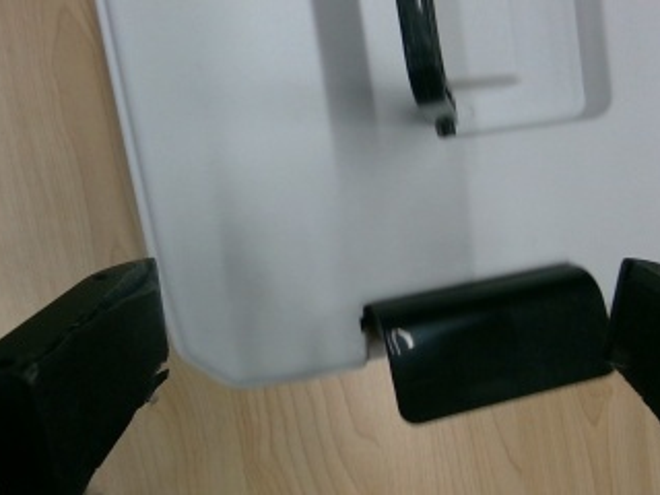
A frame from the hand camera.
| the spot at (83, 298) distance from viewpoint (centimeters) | 7.4 |
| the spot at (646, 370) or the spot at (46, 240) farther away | spot at (46, 240) |
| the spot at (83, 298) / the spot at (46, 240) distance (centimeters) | 21.1 |
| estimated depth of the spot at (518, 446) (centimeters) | 30.1 |
